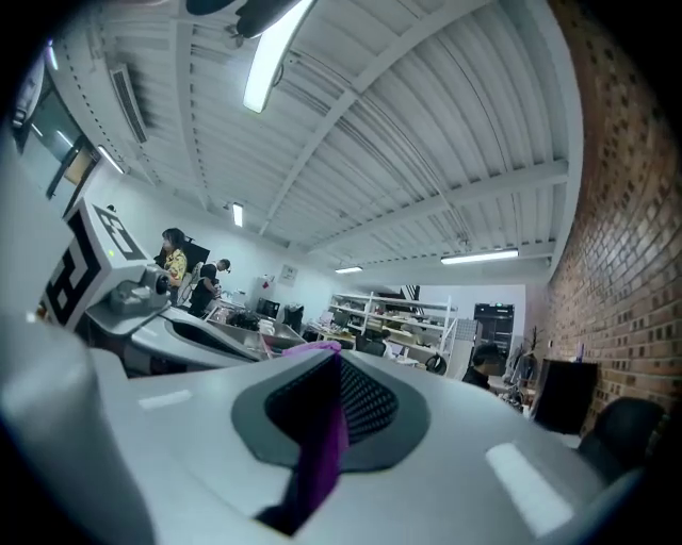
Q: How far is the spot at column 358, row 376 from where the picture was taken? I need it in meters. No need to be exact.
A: 0.08 m
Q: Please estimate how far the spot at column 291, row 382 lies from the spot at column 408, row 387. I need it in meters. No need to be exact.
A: 0.06 m
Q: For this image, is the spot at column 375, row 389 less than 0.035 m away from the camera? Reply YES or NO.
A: NO
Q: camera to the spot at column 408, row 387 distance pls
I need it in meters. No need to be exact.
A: 0.06 m
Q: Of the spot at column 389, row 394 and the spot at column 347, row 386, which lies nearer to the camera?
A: The spot at column 389, row 394
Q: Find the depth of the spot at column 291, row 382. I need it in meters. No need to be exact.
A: 0.06 m
